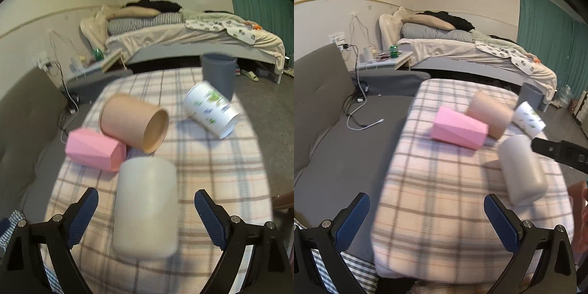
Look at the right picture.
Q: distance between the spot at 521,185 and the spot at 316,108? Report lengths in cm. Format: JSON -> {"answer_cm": 82.1}
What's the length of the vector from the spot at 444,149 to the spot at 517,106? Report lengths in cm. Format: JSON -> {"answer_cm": 29.2}
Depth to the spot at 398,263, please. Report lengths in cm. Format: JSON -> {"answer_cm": 12.9}
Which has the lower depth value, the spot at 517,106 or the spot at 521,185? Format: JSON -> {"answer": "spot at 521,185"}
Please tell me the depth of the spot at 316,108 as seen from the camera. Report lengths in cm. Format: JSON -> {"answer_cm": 46.6}
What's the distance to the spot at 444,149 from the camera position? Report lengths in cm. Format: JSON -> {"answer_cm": 26.8}
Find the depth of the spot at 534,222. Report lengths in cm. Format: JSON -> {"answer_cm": 17.6}
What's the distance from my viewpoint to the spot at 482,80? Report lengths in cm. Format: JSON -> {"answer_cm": 166.7}
